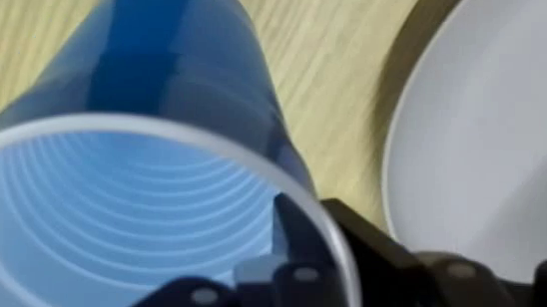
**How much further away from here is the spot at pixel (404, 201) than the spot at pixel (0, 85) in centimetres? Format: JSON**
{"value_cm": 4.8}

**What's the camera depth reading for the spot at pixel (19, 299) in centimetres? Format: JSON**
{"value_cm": 17.5}

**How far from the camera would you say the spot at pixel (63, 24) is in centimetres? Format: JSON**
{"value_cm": 30.1}

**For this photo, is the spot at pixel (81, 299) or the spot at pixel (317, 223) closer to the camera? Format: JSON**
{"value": "spot at pixel (317, 223)"}

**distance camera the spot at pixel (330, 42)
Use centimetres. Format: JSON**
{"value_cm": 32.1}

